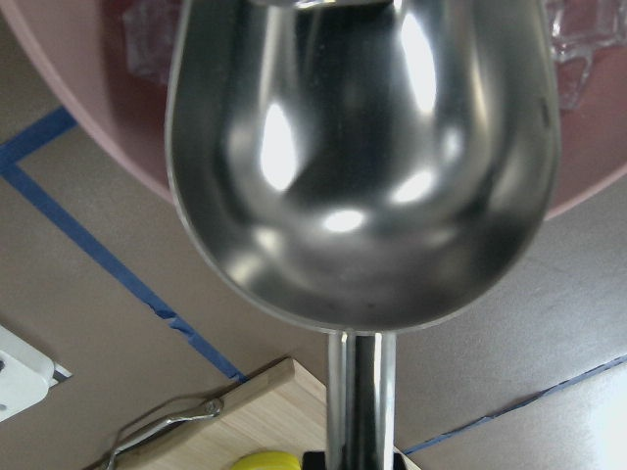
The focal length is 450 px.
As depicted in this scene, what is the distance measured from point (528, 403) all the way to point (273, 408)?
242mm

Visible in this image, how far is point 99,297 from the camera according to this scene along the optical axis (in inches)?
10.32

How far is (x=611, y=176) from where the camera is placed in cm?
14.8

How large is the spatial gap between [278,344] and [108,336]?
0.11m

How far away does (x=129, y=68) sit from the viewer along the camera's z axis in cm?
13.0

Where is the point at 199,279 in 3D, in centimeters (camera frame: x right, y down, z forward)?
(-6.8, 2.7, 26.7)

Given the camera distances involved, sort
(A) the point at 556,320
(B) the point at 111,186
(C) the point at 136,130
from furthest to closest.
(A) the point at 556,320 > (B) the point at 111,186 > (C) the point at 136,130

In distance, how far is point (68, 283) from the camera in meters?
0.25

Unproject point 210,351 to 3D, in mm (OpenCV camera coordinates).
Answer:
(-70, 79, 303)

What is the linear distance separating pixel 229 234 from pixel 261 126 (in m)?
0.03

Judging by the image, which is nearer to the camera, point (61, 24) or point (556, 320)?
point (61, 24)

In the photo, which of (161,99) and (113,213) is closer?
(161,99)

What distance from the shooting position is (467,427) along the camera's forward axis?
16.39 inches

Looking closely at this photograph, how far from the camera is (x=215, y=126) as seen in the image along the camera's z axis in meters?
0.11

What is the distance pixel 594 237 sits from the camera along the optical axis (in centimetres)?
30.2

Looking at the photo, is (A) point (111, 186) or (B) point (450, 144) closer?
(B) point (450, 144)

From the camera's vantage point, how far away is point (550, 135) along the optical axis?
0.11 meters

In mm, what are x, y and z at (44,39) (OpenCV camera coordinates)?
(-64, -46, 106)

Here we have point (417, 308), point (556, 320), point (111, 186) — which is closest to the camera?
point (417, 308)

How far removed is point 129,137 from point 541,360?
1.220 feet

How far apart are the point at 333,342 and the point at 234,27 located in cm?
8.0

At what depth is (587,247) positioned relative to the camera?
306mm

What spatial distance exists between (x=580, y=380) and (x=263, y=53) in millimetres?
422
